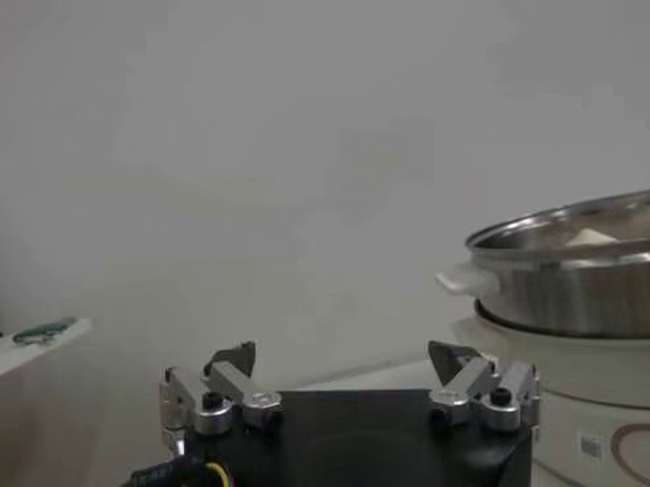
- Report the depth value at the spot at [571, 159].
a: 1489 millimetres
b: 722 millimetres
- b
- Say how far the spot at [571, 159] is from the spot at [105, 109].
a: 780 millimetres
b: 1142 millimetres
- a
- What's the camera depth reading for the spot at [295, 302]?
a: 389 millimetres
b: 750 millimetres
- b
- What depth would a depth sensor at the camera report for the spot at [215, 230]?
a: 738 millimetres
b: 1113 millimetres
c: 1678 millimetres
d: 490 millimetres
- a
